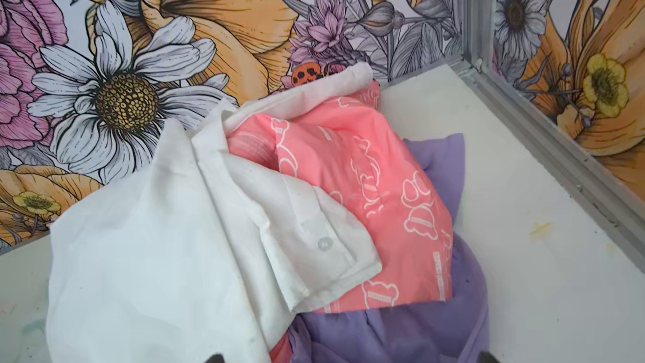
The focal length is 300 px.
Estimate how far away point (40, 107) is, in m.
0.452
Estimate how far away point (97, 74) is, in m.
0.439
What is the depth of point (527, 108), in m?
0.450
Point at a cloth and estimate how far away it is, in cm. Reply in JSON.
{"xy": [208, 246], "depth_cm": 22.6}
